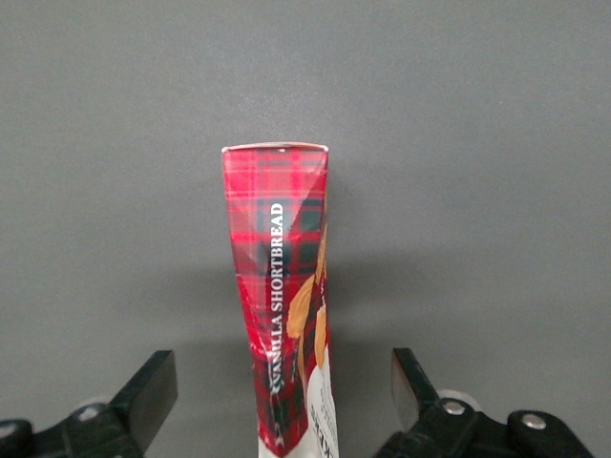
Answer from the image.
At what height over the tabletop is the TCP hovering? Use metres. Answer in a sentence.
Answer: I'd estimate 0.092 m.
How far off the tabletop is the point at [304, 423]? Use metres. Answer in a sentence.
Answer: Its height is 0.105 m.
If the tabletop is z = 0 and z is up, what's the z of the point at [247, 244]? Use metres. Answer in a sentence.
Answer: Its height is 0.111 m.
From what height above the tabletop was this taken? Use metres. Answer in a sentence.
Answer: It's 0.249 m up.
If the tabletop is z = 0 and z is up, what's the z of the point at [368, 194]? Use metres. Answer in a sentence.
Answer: Its height is 0.000 m.
